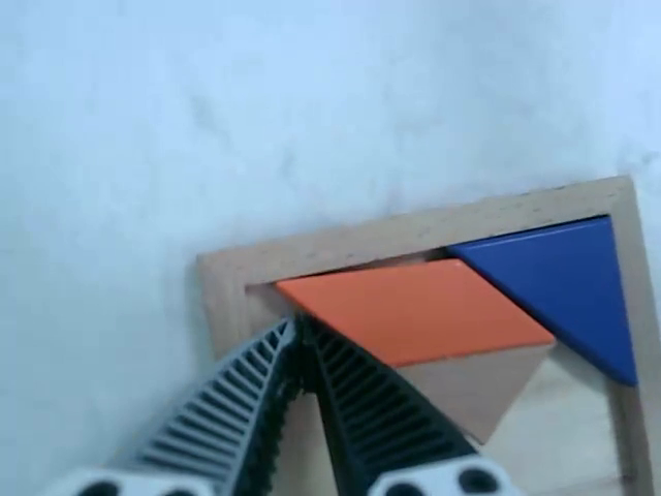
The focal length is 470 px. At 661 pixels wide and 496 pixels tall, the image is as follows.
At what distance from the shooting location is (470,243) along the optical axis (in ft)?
0.400

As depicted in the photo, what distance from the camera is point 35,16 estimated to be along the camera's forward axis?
11.5 cm

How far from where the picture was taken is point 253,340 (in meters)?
0.108

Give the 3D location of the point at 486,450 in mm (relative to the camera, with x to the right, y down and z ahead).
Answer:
(43, 56, 129)

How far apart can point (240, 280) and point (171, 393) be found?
0.112 ft

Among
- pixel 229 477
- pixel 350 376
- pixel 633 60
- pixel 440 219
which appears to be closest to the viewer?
pixel 229 477

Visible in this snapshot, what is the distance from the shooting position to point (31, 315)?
0.113m

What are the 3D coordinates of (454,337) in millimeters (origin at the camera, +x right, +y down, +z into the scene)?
(32, 23, 119)

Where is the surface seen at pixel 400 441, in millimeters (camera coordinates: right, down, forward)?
(12, 35, 84)

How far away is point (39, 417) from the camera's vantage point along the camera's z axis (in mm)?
113

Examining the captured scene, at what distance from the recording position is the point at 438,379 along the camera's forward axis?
4.64 inches

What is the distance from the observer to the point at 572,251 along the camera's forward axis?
0.412 feet

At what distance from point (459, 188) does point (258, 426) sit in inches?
3.26

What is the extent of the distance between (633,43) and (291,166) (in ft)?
0.366

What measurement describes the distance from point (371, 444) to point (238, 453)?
0.078ft

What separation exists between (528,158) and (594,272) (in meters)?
0.036

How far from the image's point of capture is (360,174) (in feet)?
0.417

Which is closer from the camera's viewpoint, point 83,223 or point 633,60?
point 83,223

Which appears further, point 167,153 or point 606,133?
point 606,133

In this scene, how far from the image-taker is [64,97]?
0.378 ft

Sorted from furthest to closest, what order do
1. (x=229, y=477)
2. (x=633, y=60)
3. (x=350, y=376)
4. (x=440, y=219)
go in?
(x=633, y=60)
(x=440, y=219)
(x=350, y=376)
(x=229, y=477)

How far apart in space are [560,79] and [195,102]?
104 mm
